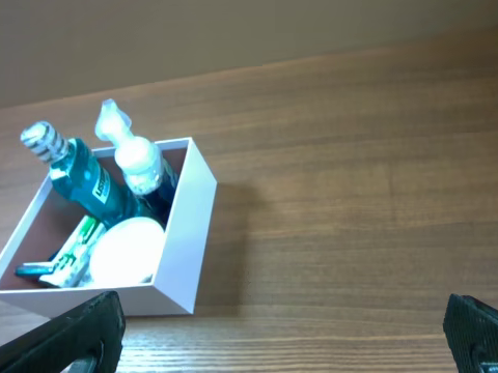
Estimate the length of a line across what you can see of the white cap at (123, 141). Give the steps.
True span ≈ 7.2 cm
Edges: (100, 116), (149, 169)
Span in pixels = √((149 - 100)² + (169 - 116)²) = 72 px
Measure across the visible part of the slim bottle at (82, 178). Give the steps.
True span ≈ 5.2 cm
Edges: (64, 196), (98, 163)
Span in pixels = √((98 - 64)² + (196 - 163)²) = 47 px
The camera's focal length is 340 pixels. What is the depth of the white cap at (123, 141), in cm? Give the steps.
Distance = focal length · true span / span in pixels = 340 · 7.2 / 72 = 34.0 cm
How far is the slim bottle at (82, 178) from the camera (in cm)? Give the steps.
Distance = focal length · true span / span in pixels = 340 · 5.2 / 47 = 37.6 cm
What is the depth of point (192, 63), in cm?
65.6
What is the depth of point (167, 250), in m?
0.336
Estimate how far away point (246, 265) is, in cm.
40.2
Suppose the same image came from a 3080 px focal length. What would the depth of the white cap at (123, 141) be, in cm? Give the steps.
Distance = focal length · true span / span in pixels = 3080 · 7.2 / 72 = 308.0 cm
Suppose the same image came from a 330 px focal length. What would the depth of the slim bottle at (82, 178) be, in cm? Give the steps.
Distance = focal length · true span / span in pixels = 330 · 5.2 / 47 = 36.5 cm
